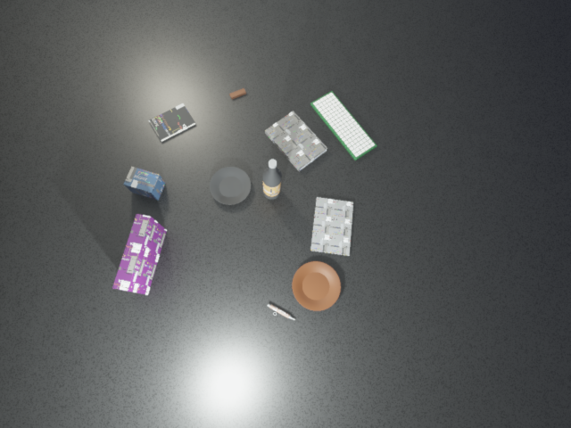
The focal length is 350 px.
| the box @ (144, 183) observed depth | 1.45 m |
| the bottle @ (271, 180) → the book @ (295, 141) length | 0.34 m |
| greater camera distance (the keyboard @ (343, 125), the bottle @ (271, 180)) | The keyboard |
